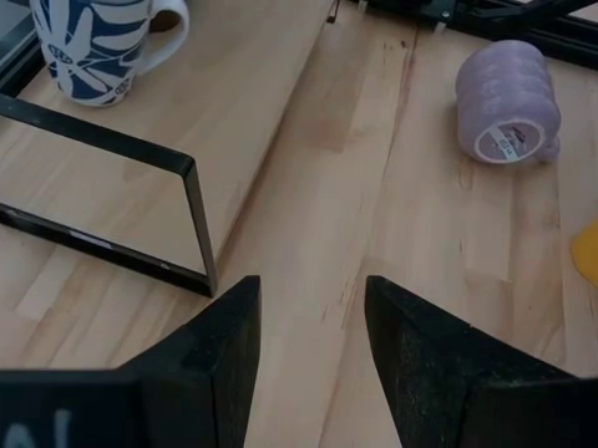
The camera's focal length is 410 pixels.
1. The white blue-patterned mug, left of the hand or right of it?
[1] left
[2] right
1
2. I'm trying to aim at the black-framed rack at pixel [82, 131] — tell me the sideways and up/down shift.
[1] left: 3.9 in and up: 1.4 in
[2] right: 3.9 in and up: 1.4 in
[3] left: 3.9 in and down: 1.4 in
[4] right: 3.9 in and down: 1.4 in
1
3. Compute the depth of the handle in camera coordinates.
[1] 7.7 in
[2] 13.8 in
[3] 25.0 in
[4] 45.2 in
2
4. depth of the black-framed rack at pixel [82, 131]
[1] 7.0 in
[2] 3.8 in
1
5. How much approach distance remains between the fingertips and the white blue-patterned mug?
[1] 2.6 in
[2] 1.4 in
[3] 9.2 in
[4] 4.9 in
3
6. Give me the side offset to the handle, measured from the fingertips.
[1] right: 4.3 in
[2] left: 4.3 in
2
